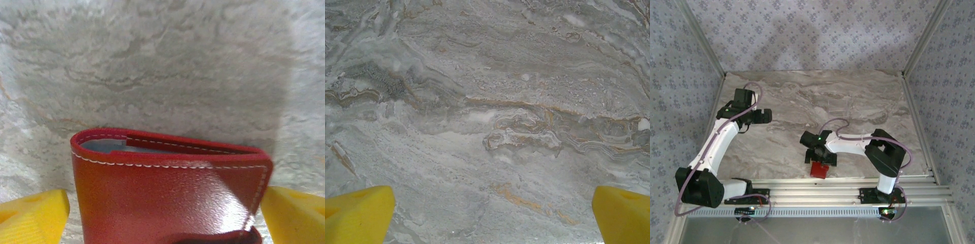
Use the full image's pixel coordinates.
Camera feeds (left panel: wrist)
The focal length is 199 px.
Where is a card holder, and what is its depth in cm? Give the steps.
Pixel: (168, 198)
Edge pixels: (75, 185), (267, 185)
Span in pixels = 267 - 75 = 192 px
True span: about 7.4 cm
Depth = focal length * true span / span in pixels = 199 * 7.4 / 192 = 7.7 cm
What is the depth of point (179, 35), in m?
0.066
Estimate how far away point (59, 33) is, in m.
0.067
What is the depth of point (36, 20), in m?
0.066
